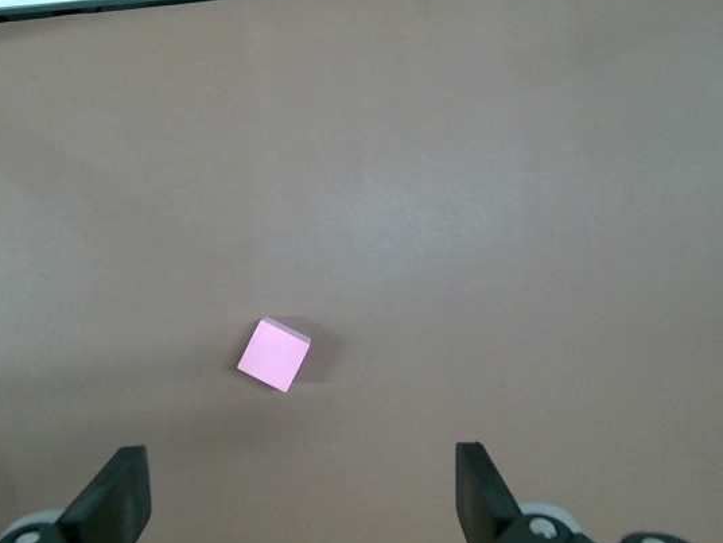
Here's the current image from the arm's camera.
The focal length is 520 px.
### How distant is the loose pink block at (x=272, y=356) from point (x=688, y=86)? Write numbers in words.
twenty-four inches

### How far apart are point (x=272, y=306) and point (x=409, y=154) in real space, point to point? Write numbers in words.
ten inches

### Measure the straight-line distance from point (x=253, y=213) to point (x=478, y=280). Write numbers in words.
eleven inches

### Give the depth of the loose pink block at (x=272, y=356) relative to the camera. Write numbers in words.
twenty-three inches

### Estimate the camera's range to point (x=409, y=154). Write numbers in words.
twenty-six inches

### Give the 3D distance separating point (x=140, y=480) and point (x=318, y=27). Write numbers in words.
twenty-four inches

